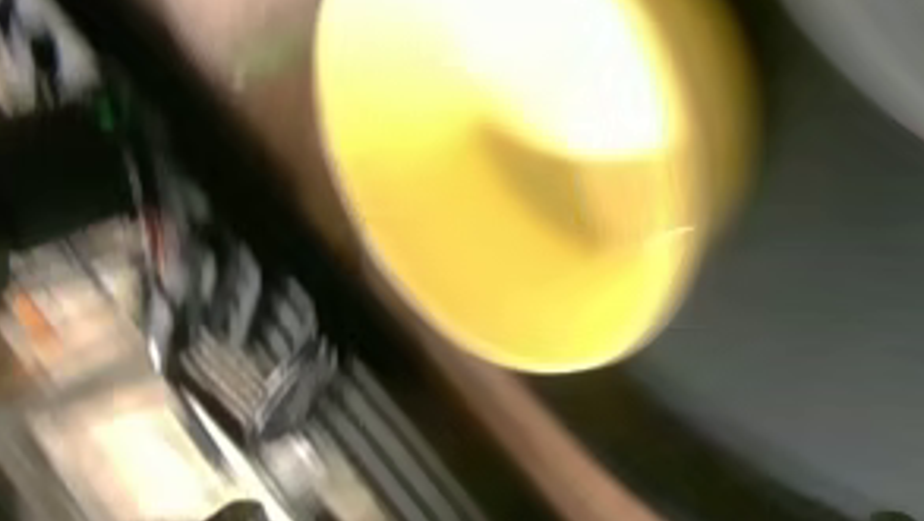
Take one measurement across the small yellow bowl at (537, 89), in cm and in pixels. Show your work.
Physical size ≈ 12.0 cm
Opposite edges: (315, 74), (738, 191)
Apparent size = sqrt((738 - 315)^2 + (191 - 74)^2) = 439 px
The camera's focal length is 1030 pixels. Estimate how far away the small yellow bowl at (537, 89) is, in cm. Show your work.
Depth = focal length * physical size / apparent size = 1030 * 12.0 / 439 = 28.2 cm
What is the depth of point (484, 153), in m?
0.311
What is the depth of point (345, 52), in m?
0.282
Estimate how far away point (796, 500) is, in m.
0.286
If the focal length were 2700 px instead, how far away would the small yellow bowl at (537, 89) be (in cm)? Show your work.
Depth = focal length * physical size / apparent size = 2700 * 12.0 / 439 = 73.8 cm
